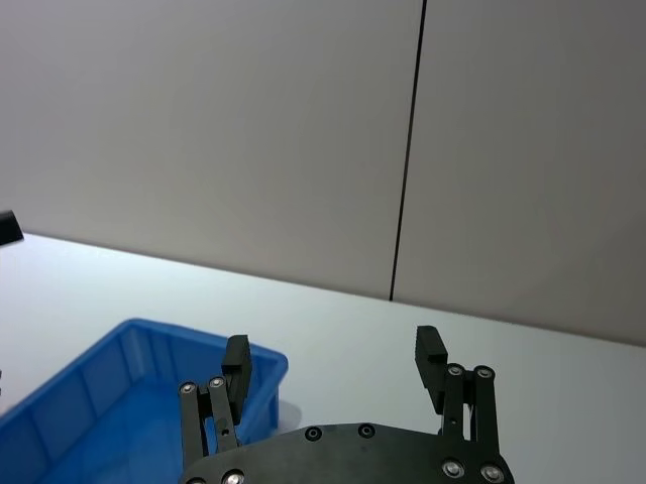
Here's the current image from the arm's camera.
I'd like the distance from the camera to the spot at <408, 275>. Approx. 55.3 cm
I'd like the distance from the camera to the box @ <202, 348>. Approx. 37.6 cm
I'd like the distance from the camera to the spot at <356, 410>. Approx. 39.4 cm
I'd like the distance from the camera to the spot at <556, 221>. Approx. 46.0 cm
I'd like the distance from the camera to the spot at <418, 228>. Approx. 52.0 cm
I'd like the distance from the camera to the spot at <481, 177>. Approx. 46.8 cm
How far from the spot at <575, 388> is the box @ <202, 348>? Approx. 39.4 cm
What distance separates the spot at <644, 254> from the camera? Approx. 44.3 cm
